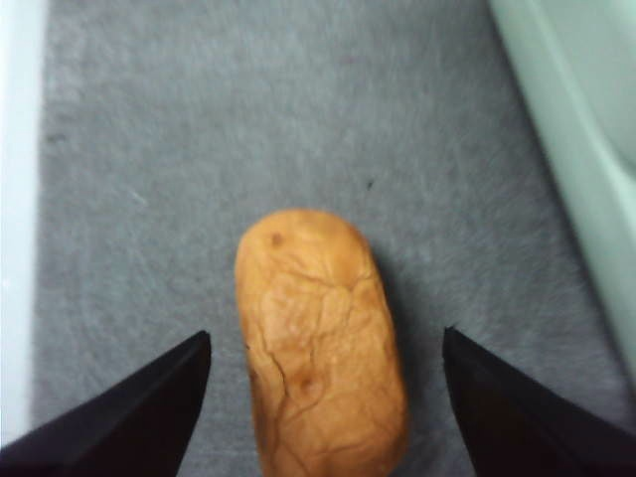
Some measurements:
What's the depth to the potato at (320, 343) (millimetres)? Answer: 128 mm
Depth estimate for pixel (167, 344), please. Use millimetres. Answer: 173 mm
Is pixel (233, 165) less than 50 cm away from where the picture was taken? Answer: Yep
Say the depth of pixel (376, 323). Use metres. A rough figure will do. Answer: 0.13 m
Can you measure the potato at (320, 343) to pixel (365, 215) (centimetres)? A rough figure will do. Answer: 8 cm
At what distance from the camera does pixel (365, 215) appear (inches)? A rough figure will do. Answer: 8 in
